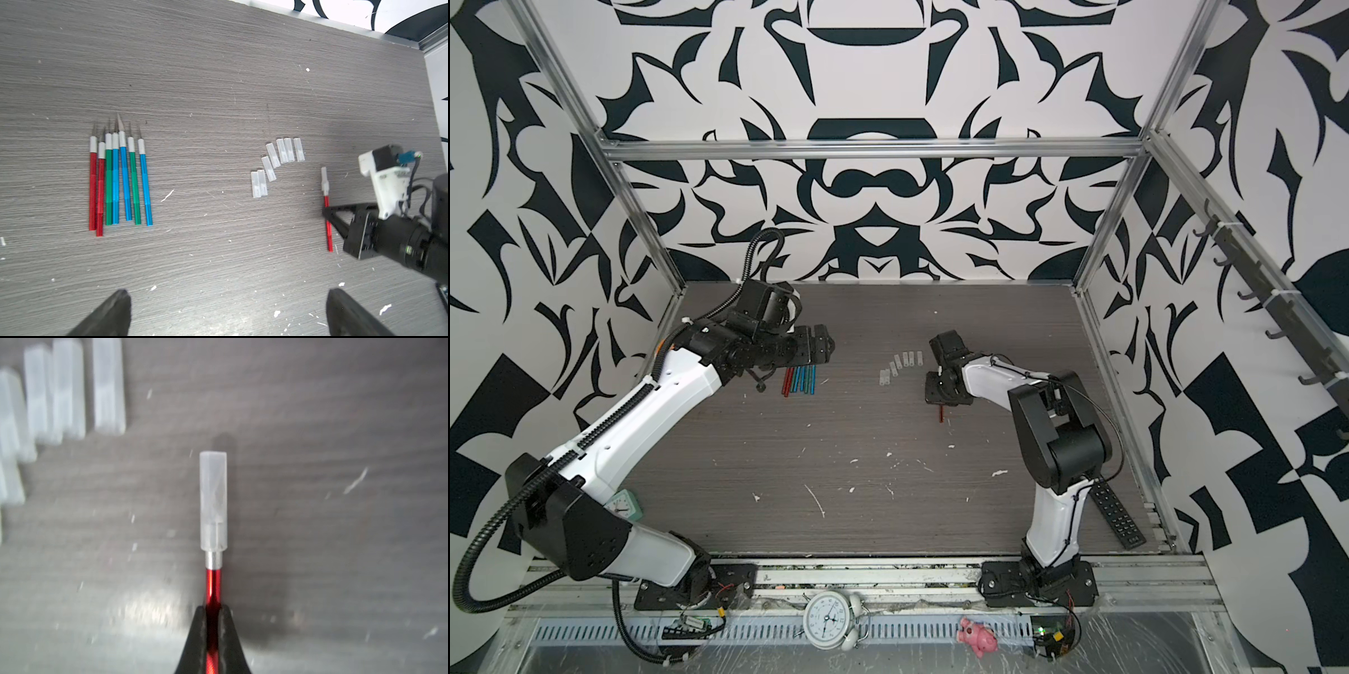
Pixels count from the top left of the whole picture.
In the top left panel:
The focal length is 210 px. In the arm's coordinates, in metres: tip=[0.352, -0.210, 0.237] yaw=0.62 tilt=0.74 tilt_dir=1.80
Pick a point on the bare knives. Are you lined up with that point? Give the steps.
Bare knives: pixel (109, 187)
Spot straight below the gripper: (174, 254)
Error right in the image ≈ -0.088 m
Error up in the image ≈ 0.084 m
Image right, in the arm's axes = (cos(yaw), sin(yaw)) = (cos(0.62), sin(0.62)) = (0.814, 0.581)
Image up, in the arm's axes = (-sin(yaw), cos(yaw)) = (-0.581, 0.814)
Move = error right × image right + error up × image up = -0.088 × (0.814, 0.581) + 0.084 × (-0.581, 0.814) = (-0.120, 0.017) m
Target = tip + move = (0.352, -0.210) + (-0.120, 0.017) = (0.232, -0.193) m
Distance to move = √((-0.120)² + 0.017²) = 0.121 m
Lined up (within 0.02 m)? 0.121 ≥ 0.02, so no
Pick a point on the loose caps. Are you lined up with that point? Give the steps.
Loose caps: pixel (281, 151)
Spot straight below the gripper: (174, 254)
Error right in the image ≈ 0.176 m
Error up in the image ≈ 0.157 m
Image right, in the arm's axes = (cos(yaw), sin(yaw)) = (cos(0.62), sin(0.62)) = (0.814, 0.581)
Image up, in the arm's axes = (-sin(yaw), cos(yaw)) = (-0.581, 0.814)
Move = error right × image right + error up × image up = 0.176 × (0.814, 0.581) + 0.157 × (-0.581, 0.814) = (0.052, 0.230) m
Target = tip + move = (0.352, -0.210) + (0.052, 0.230) = (0.404, 0.020) m
Distance to move = √(0.052² + 0.230²) = 0.236 m
Lined up (within 0.02 m)? 0.236 ≥ 0.02, so no
